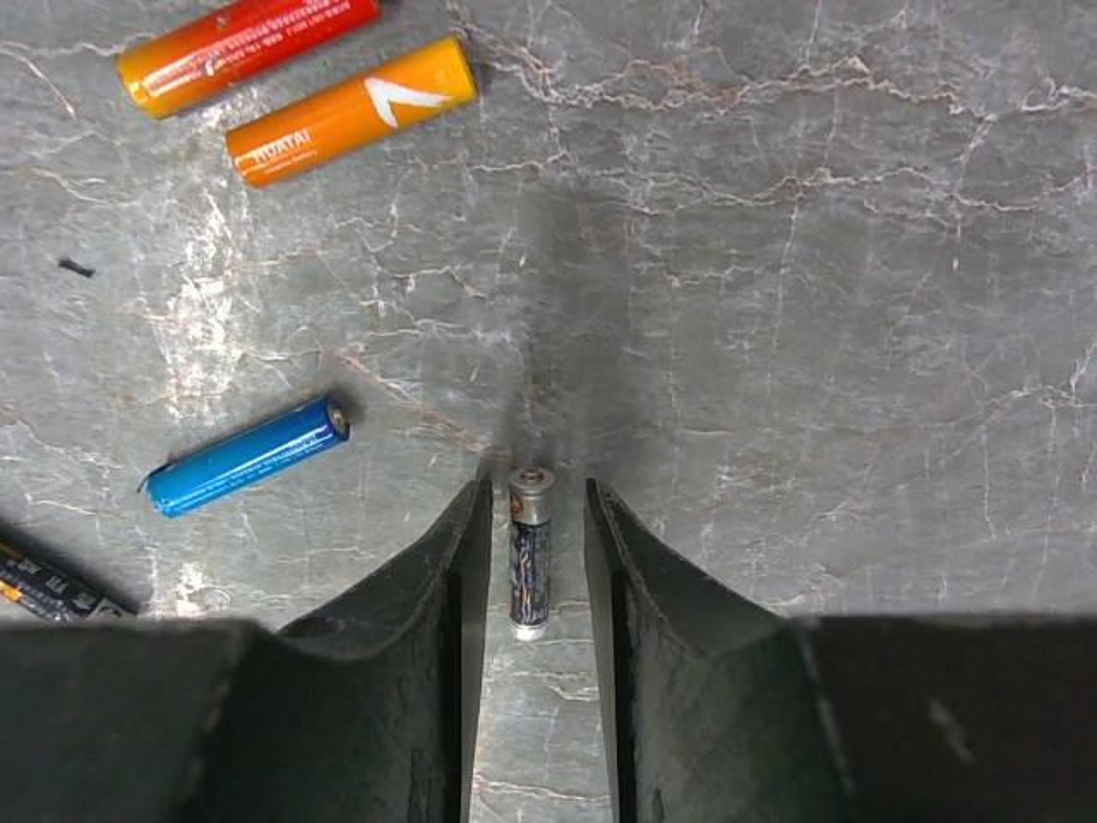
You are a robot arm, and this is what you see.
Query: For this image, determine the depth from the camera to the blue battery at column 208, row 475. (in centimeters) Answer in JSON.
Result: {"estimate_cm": 14}
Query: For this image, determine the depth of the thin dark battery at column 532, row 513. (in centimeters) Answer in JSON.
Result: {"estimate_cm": 15}
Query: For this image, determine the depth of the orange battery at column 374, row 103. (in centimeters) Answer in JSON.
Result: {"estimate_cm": 11}
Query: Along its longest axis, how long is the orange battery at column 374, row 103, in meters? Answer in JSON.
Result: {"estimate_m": 0.04}
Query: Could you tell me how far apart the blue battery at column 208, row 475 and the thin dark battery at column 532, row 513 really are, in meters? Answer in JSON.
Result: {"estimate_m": 0.07}
